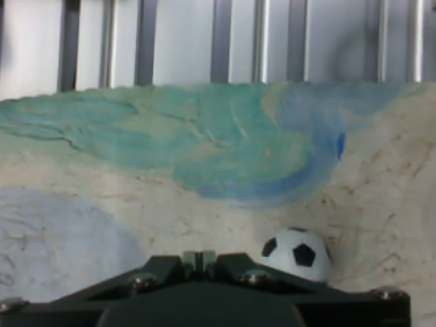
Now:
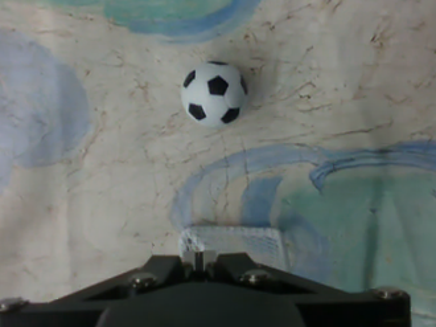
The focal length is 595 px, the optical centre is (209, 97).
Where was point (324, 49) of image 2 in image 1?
[406, 216]
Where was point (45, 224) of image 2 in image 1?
out of view
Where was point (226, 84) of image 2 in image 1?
[313, 252]
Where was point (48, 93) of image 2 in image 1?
[106, 265]
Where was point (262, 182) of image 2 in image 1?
out of view
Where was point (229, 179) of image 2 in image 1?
out of view
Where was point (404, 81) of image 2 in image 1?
out of view
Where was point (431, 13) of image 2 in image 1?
out of view
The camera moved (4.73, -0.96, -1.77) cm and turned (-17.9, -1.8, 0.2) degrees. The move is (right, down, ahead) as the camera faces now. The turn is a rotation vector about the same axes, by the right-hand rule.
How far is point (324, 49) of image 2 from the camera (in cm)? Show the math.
In image 1: (406, 216)
Lens distortion: small
With the camera's turn undone = (406, 216) rotated by (17.9, 1.8, -0.2) degrees = (424, 28)
Parallax in x = 424 - 324 = 100 px
Pixels from centre = 424 - 209 = 215 px
Depth = (focal length * move right - pixels from centre * move ahead) / parallax = (595 * 4.73 - 215 * (-1.77)) / 100 = (2814.35 - (-380.55)) / 100 = 3194.9 / 100 = 31.9 cm
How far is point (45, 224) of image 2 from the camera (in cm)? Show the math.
In image 1: out of view, so can't triangulate
Depth ~ 35.0 cm
